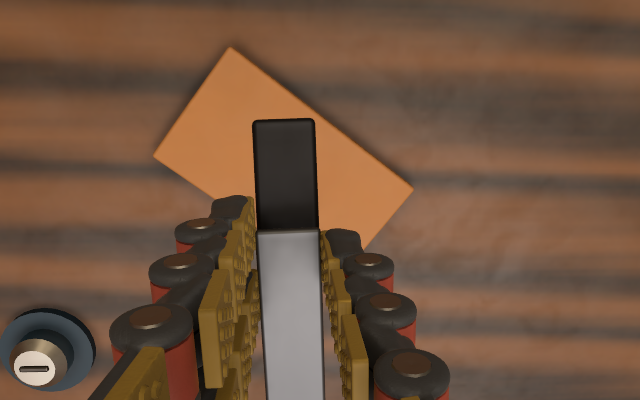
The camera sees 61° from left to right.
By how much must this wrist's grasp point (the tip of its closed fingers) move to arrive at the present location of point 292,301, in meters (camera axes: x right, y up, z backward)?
(0.000, -0.010, -0.020)

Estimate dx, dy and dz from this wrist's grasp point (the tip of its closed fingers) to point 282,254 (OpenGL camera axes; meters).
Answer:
(-0.003, 0.007, -0.014)

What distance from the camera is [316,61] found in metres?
0.32

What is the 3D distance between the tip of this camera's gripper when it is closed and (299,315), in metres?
0.03

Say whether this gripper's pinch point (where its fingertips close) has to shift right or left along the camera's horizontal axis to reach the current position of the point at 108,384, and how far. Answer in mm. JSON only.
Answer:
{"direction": "left", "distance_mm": 23}

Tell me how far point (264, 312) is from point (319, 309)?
0.063ft

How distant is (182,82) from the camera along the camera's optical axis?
1.044 feet

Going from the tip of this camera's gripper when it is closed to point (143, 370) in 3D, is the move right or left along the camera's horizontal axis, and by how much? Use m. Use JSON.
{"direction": "left", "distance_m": 0.018}

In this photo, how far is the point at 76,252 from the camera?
34.5 centimetres

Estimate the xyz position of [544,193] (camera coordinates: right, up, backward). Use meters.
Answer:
(0.145, 0.004, -0.351)

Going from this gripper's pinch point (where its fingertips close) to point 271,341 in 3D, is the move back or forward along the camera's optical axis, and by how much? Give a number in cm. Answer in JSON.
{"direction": "forward", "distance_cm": 2.4}

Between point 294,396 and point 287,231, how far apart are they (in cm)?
6.5

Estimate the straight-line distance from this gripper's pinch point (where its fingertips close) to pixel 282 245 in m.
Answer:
0.02

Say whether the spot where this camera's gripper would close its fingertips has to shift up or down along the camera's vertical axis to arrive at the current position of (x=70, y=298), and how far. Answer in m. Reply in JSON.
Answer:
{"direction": "down", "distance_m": 0.039}

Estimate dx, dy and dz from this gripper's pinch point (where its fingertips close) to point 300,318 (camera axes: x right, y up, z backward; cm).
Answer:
(0.3, -1.6, -2.2)

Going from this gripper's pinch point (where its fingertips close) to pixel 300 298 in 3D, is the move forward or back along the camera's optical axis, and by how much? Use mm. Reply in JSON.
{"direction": "forward", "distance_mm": 20}

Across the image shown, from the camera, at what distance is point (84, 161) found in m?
0.33

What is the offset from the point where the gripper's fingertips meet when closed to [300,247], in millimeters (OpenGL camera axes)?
(3, 9, -14)

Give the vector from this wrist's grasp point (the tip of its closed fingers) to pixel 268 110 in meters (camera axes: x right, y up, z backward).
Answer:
(-0.020, 0.077, -0.149)
